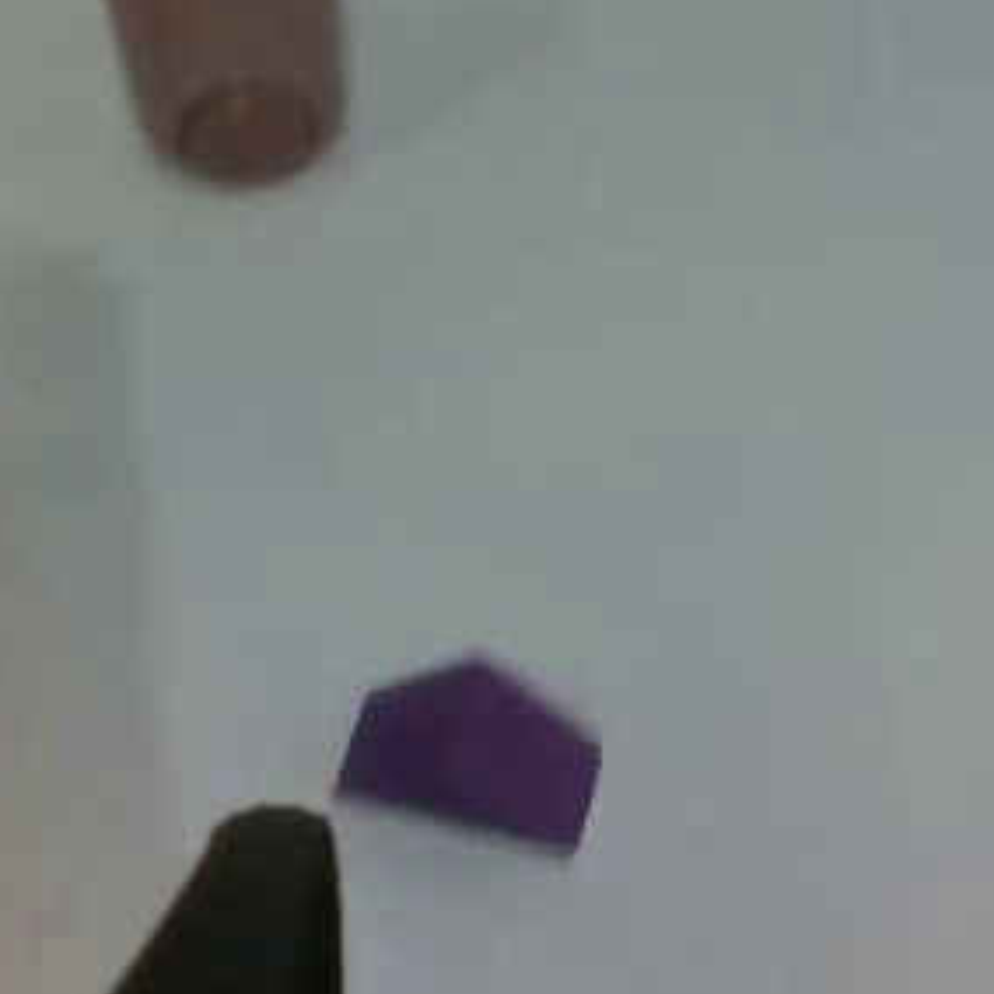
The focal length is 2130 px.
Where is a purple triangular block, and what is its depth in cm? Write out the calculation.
Pixel: (474, 750)
Endpoints: (360, 715), (597, 777)
Apparent span = sqrt((597 - 360)^2 + (777 - 715)^2) = 245 px
Actual span ≈ 5.7 cm
Depth = focal length * actual span / apparent span = 2130 * 5.7 / 245 = 49.6 cm
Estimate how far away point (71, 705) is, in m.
0.52
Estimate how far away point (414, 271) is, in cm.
60.4
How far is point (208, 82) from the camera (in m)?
0.59
